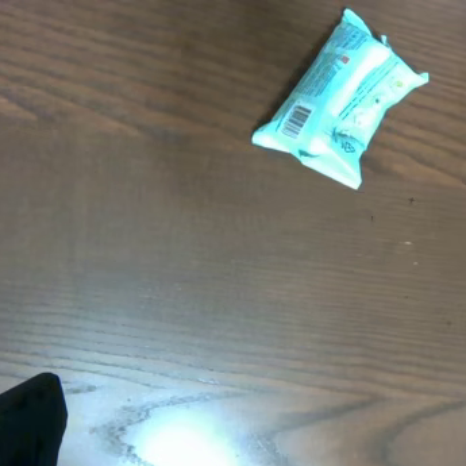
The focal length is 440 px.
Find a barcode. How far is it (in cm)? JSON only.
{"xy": [301, 112], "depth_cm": 30.8}
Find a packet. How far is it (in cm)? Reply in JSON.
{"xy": [358, 79], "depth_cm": 31.8}
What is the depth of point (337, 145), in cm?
31.5
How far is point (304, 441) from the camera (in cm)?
34.2
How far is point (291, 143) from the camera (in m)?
0.31
